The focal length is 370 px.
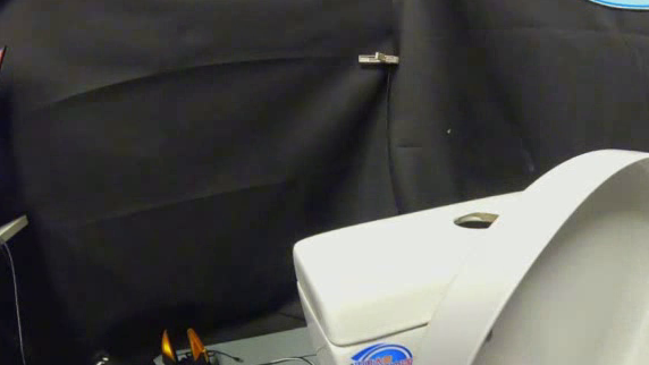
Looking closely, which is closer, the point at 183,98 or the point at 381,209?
the point at 183,98

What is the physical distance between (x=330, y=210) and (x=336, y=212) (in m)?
0.023

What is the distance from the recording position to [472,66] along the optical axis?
89.0 centimetres

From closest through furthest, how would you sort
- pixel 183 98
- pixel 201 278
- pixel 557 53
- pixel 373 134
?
pixel 557 53 → pixel 183 98 → pixel 201 278 → pixel 373 134

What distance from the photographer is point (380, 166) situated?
1.188 meters

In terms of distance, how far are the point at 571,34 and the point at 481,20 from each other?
282 millimetres

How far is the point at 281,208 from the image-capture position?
108.1cm

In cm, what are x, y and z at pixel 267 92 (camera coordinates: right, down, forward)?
(-16.7, -28.3, 98.9)

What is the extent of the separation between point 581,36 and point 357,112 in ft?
2.186

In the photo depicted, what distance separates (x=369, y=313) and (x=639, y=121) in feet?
2.035

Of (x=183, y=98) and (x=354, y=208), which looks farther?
(x=354, y=208)

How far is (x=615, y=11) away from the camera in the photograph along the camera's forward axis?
1.600ft

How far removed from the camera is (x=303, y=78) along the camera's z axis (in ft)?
3.338

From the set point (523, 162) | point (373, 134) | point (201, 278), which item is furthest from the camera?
point (373, 134)

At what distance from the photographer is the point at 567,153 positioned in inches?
25.33

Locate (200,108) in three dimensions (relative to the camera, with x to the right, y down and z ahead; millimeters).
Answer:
(-333, -234, 928)

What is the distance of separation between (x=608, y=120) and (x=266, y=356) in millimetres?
1268

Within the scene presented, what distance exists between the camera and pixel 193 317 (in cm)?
108.6

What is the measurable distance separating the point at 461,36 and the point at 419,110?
0.951ft

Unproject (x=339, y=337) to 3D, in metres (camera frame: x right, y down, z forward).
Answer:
(0.006, 0.111, 0.218)

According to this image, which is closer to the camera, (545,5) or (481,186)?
(545,5)

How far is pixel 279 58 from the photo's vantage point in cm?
97.0

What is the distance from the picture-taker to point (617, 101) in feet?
1.704
